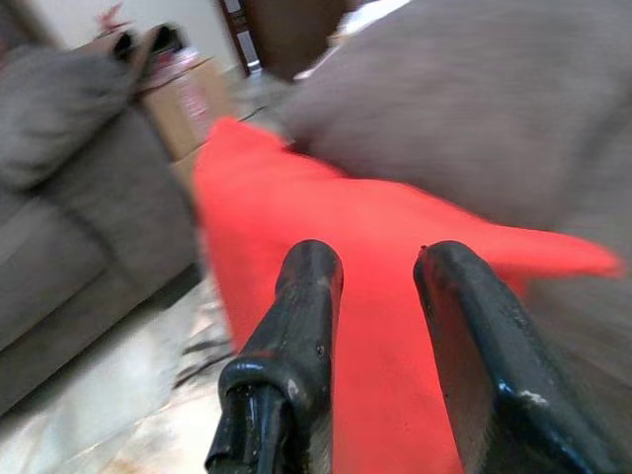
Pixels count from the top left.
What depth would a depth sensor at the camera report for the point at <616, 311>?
approx. 12.5 inches
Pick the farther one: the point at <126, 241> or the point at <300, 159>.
the point at <126, 241>
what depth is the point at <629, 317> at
approx. 12.3 inches
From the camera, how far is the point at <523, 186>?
approx. 12.1 inches
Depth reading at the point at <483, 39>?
approx. 13.9 inches
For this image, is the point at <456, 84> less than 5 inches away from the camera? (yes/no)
no
